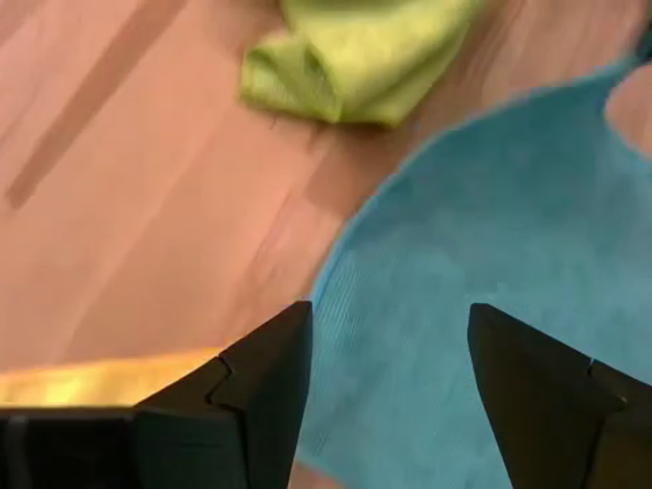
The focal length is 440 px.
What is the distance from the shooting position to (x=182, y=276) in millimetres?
201

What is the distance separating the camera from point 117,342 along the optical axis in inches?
7.42

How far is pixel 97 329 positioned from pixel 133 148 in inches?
3.15

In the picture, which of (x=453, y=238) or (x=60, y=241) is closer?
(x=60, y=241)

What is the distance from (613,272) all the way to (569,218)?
0.161 feet

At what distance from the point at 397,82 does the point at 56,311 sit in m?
0.189

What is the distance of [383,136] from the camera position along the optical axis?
0.244 m

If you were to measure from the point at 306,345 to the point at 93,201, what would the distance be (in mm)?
144

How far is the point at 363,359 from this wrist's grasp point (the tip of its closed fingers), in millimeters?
117

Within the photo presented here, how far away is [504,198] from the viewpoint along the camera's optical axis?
263 millimetres

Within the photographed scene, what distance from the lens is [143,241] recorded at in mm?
198

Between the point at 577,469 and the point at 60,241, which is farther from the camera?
the point at 60,241

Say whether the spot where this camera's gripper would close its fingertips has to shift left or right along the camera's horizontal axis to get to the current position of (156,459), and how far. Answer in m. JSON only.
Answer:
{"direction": "left", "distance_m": 0.033}

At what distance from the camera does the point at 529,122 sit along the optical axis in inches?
11.02

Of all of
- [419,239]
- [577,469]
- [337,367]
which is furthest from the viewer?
[419,239]

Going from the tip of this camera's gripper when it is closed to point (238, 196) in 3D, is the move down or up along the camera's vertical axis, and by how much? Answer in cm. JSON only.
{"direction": "up", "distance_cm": 4.3}

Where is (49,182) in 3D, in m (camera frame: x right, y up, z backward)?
(-0.115, 0.026, -0.191)

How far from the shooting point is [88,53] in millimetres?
205

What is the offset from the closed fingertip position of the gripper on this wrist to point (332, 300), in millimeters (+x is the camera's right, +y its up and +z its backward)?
(-15, -8, -111)

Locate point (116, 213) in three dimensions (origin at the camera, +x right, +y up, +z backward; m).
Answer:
(-0.090, 0.013, -0.197)

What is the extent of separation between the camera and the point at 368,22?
225 mm

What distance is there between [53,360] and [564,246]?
0.279 metres

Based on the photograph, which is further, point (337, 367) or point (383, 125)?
point (383, 125)

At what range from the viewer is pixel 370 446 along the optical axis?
0.213 m

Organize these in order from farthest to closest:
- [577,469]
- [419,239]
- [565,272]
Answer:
[565,272], [419,239], [577,469]

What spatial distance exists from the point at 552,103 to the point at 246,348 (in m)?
0.293

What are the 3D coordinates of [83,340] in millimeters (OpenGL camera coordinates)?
(-98, -39, -185)
